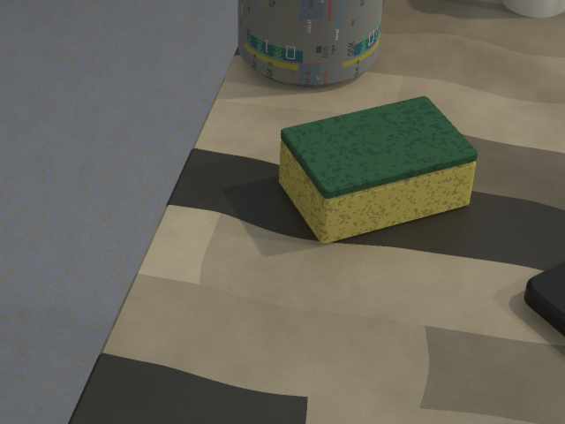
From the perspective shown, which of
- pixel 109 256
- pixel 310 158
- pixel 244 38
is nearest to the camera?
pixel 310 158

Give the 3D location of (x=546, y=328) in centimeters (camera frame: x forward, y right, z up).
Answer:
(55.5, 12.6, -5.6)

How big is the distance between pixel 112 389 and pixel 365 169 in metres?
0.17

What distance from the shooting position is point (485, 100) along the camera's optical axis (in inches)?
27.67

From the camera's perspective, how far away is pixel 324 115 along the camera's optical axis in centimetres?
68.6

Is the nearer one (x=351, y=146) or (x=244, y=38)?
(x=351, y=146)

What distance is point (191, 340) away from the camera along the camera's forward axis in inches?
21.36

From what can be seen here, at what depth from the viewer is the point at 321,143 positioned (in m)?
0.60

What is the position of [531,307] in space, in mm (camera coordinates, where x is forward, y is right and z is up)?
(562, 120, -46)

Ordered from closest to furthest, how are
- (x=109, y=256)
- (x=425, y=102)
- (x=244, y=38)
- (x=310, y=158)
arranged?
(x=310, y=158), (x=425, y=102), (x=244, y=38), (x=109, y=256)

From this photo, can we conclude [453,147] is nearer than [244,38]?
Yes

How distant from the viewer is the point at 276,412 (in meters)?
0.51

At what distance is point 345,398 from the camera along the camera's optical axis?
51.8 cm

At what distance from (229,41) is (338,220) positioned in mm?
1604

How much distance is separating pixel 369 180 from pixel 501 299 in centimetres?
8.7

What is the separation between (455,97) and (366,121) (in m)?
0.11

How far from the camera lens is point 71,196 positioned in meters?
1.79

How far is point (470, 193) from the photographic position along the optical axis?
2.075 ft

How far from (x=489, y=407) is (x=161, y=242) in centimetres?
18.7

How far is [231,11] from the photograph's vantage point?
2.24 metres

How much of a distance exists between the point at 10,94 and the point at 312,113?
141.0cm

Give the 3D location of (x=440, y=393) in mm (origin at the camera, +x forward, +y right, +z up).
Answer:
(521, 71, -82)
